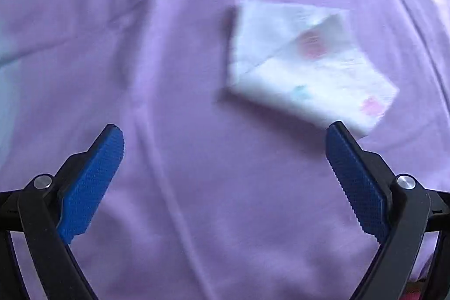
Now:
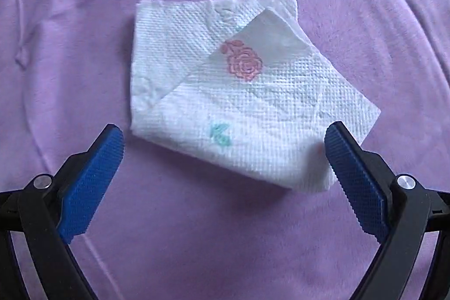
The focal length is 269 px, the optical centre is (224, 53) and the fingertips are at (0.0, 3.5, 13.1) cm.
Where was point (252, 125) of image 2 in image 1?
[318, 89]
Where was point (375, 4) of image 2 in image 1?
[393, 23]
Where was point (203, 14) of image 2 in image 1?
[285, 12]
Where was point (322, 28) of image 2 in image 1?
[359, 34]
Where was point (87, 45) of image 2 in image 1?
[192, 21]
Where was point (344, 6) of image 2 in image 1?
[373, 21]
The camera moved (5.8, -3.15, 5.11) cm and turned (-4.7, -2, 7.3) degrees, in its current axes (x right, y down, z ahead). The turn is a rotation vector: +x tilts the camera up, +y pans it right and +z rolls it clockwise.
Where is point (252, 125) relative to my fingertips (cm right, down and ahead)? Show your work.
Match in image 1: (318, 89)
Lens distortion: too large to triangulate
Estimated depth: about 11.8 cm
Right of the camera = (x - centre x) * depth / focal length = (252 - 224) * 11.8 / 269 = 1.2 cm
Down from the camera = (y - centre y) * depth / focal length = (125 - 53) * 11.8 / 269 = 3.2 cm
From the fingertips = (right, down, depth) - fingertips = (1.2, 3.2, 11.8) - (0.0, 3.5, 13.1) = (1.2, -0.3, -1.3) cm
Would the fingertips close on that exact spot? yes
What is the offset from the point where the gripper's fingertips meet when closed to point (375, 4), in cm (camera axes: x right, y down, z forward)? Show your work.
Match in image 1: (393, 23)
Lens distortion: too large to triangulate
Estimated depth: about 13.8 cm
Right of the camera: about 8.8 cm
Down from the camera: about -2.9 cm
From the fingertips = (right, down, depth) - fingertips = (8.8, -2.9, 13.8) - (0.0, 3.5, 13.1) = (8.8, -6.4, 0.7) cm
Would the fingertips close on that exact spot? no
